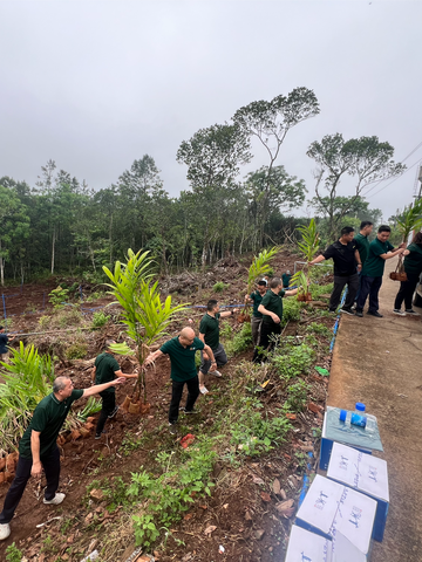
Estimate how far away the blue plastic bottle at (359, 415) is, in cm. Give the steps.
Edges: (361, 402), (357, 426)
Physical size ≈ 16.7 cm
Size in the image = sqrt((361 - 357)^2 + (426 - 402)^2) = 24 px
Focal length ≈ 280 px
Depth = focal length * physical size / size in the image = 280 * 16.7 / 24 = 194.8 cm
